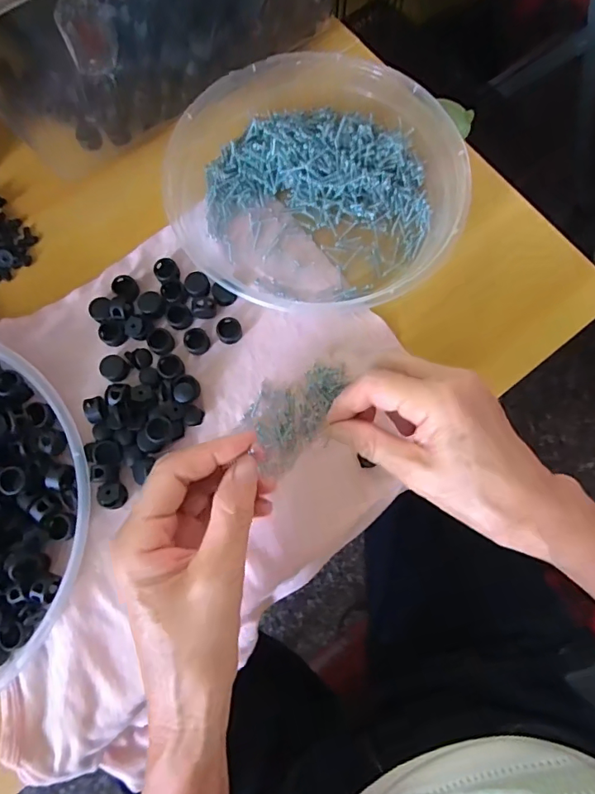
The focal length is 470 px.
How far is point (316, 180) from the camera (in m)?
0.32
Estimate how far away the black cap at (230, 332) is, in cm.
32.9
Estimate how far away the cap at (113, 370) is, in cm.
32.3
